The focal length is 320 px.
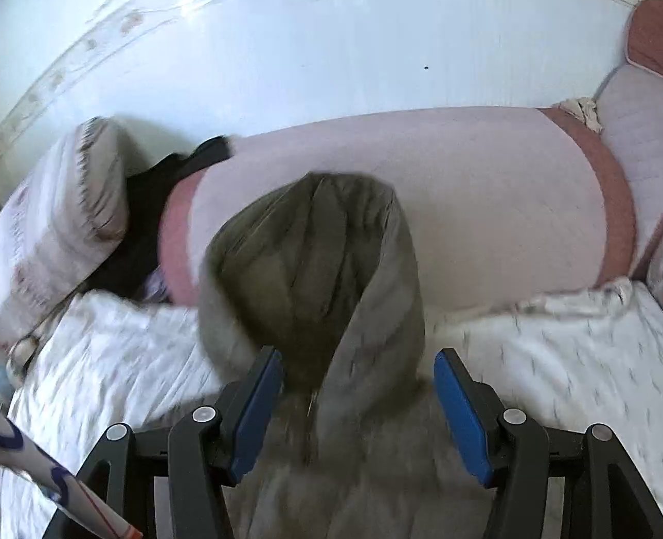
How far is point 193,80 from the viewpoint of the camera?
1.701ft

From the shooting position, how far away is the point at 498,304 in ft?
1.367

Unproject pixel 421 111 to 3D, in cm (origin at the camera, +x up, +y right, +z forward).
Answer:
(28.5, 15.7, 50.5)

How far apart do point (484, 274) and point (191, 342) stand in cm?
46.4

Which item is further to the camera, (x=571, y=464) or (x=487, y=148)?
(x=487, y=148)

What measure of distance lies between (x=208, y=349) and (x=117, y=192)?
371 millimetres

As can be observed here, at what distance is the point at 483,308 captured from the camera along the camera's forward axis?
0.420m

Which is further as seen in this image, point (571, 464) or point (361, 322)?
point (361, 322)

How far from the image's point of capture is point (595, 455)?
46 millimetres

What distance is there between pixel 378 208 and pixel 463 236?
0.446 ft

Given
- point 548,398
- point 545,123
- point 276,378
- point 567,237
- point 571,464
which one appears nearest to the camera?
point 571,464

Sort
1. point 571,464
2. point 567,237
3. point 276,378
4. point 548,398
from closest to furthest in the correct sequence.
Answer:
point 571,464 → point 276,378 → point 548,398 → point 567,237

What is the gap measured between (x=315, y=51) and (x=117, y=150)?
0.453 m

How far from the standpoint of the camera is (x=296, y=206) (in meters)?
0.339

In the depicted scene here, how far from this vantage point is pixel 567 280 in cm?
38.7

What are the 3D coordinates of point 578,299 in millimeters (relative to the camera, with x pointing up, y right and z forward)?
(-45, 375, 376)

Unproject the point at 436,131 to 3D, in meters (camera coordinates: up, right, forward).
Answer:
(0.213, 0.158, 0.435)

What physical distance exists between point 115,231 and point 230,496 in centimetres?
47.4

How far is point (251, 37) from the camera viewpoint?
46.3 cm

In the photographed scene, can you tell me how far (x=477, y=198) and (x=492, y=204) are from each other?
0.88 inches

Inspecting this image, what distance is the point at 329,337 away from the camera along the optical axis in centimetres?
40.8

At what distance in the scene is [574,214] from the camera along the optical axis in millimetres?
357

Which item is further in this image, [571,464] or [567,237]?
[567,237]
